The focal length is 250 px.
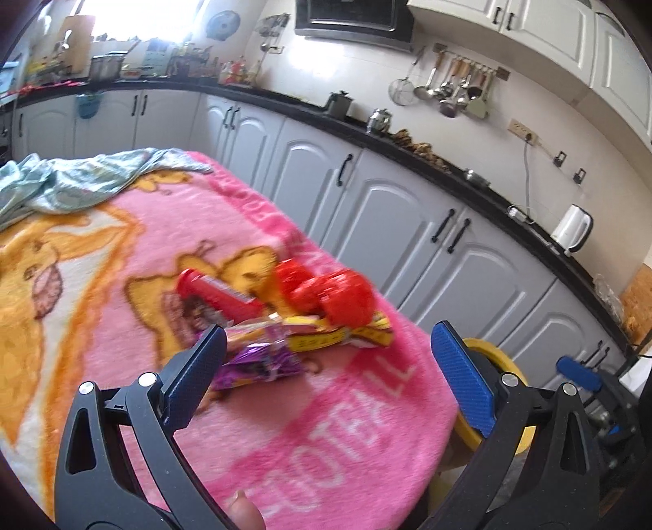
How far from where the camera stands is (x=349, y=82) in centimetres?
126.6

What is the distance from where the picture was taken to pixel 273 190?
43.17 inches

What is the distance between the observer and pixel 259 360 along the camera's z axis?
0.597 ft

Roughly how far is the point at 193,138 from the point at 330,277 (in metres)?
1.66

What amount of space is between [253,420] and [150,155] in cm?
58.7

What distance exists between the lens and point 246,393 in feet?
0.59

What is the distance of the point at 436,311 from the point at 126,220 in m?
0.90

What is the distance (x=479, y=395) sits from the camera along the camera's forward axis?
0.218ft

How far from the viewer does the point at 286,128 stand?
0.96 m

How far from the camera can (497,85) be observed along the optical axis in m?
0.82

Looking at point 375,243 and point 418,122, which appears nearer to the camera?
point 375,243

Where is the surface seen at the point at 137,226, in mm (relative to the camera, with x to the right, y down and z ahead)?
(-266, -46, 279)

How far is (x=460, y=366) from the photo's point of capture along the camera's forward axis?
0.271 ft

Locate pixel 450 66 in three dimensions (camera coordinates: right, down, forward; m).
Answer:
(0.662, -1.027, 0.915)

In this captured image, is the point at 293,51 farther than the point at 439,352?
Yes

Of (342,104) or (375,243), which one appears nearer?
(375,243)

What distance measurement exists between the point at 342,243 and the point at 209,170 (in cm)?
58.7

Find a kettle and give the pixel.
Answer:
(573,228)
